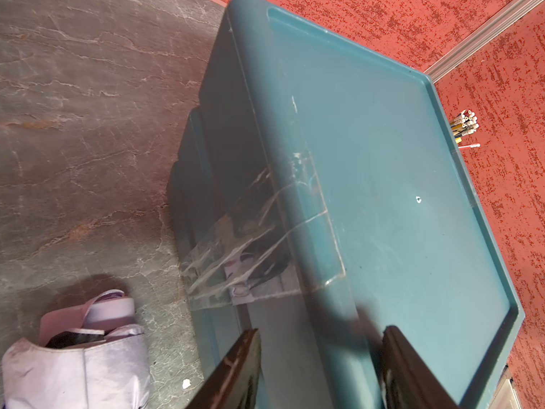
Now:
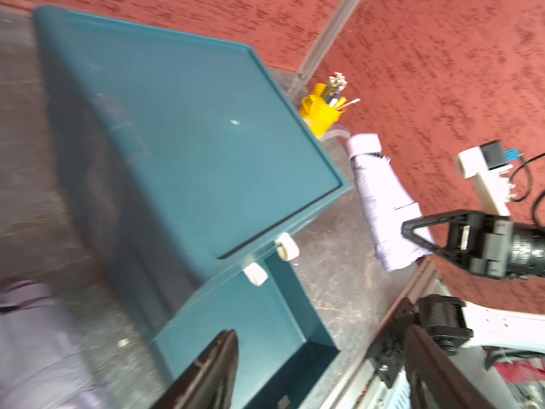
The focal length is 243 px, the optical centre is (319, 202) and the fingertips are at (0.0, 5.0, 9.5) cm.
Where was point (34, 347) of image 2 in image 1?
[107, 398]
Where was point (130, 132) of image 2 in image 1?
[328, 226]
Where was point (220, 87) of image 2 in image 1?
[406, 140]
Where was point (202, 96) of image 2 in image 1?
[390, 154]
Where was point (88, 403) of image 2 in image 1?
out of view
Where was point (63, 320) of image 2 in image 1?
[141, 358]
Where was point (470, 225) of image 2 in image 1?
out of view
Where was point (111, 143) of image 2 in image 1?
[301, 238]
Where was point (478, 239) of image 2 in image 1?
out of view
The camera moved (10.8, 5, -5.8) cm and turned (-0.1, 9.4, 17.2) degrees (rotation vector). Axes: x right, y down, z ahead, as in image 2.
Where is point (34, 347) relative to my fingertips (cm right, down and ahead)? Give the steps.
Match in image 1: (107, 398)
Lens distortion: small
Corrected for the turn = (107, 398) rotated by (0.1, -9.4, -17.2) degrees = (110, 496)
Disparity in y = 496 - 347 = 149 px
Pixels from centre = 496 - 202 = 294 px
Depth = (focal length × move down - pixels from centre × move ahead) / disparity = (243 × 5 - 294 × (-5.8)) / 149 = (1215 - (-1705.2)) / 149 = 2920.2 / 149 = 19.6 cm
Right of the camera ≈ -23.2 cm
Down from the camera ≈ 11.0 cm
Offset = (right, down, depth) - fingertips = (-23.2, 11.0, 19.6) - (0.0, 5.0, 9.5) = (-23.2, 6.0, 10.1) cm
Would the fingertips close on that exact spot? no
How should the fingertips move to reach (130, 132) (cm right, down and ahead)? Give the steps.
Match in image 1: (328, 226)
Lens distortion: small
Corrected for the turn = (328, 226) rotated by (0.1, -9.4, -17.2) degrees = (295, 228)
Disparity in x = 295 - 130 = 165 px
Pixels from centre = 295 - 319 = -24 px
Depth = (focal length × move right - pixels from centre × move ahead) / disparity = (243 × 10.8 - (-24) × (-5.8)) / 165 = (2624.4 - 139.2) / 165 = 2485.2 / 165 = 15.1 cm
Right of the camera ≈ -11.8 cm
Down from the camera ≈ -4.1 cm
Offset = (right, down, depth) - fingertips = (-11.8, -4.1, 15.1) - (0.0, 5.0, 9.5) = (-11.8, -9.1, 5.6) cm
Would the fingertips close on that exact spot? no
